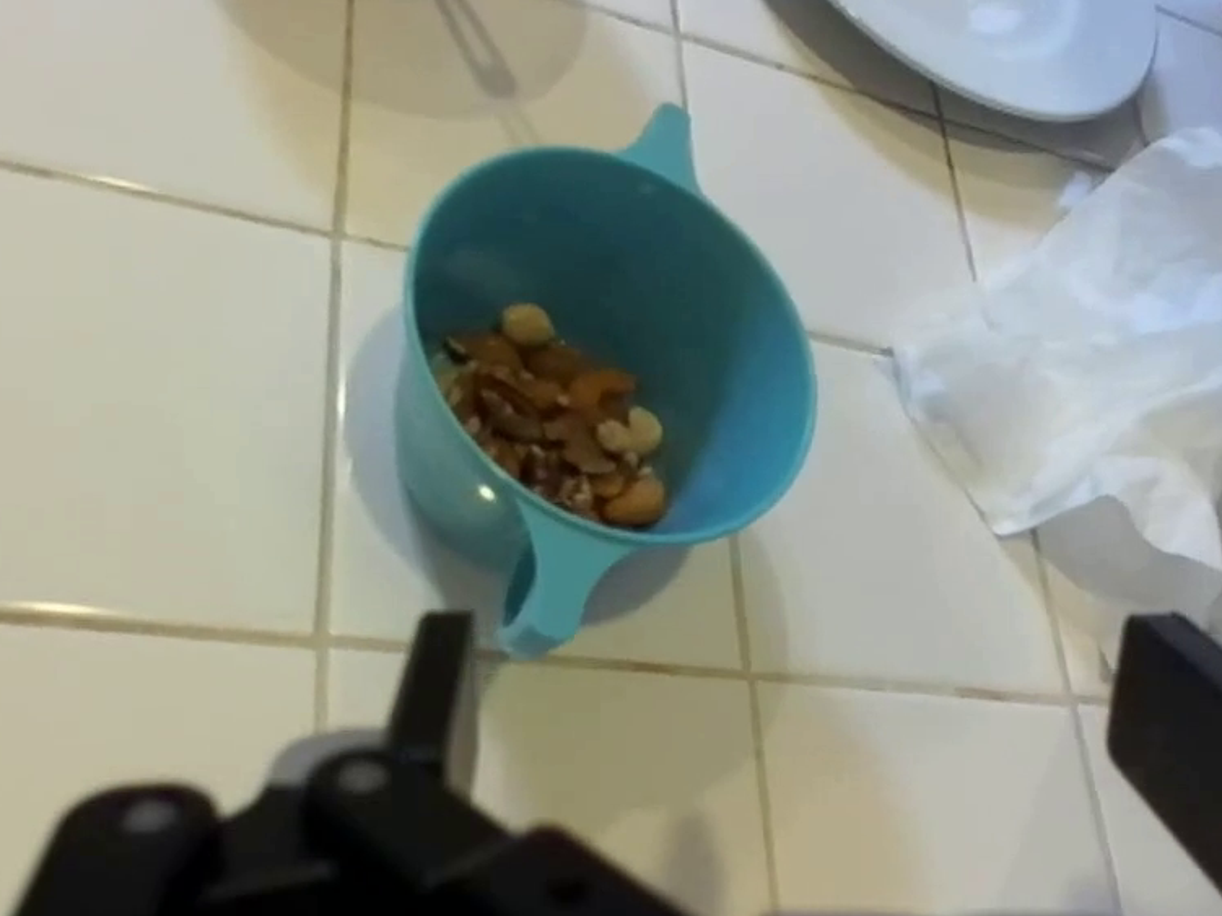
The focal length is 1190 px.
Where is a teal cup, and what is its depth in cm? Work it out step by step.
Pixel: (713, 340)
Endpoints: (396, 477), (767, 261)
Size in the image = √((767 − 396)² + (477 − 261)²) = 429 px
Physical size ≈ 10.1 cm
Distance from the camera = focal length × physical size ÷ size in the image = 1190 × 10.1 ÷ 429 = 28.0 cm
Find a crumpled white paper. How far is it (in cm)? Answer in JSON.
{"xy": [1128, 357], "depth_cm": 38.0}
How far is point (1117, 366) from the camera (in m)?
0.379
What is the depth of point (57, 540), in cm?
25.0
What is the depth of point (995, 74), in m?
0.442
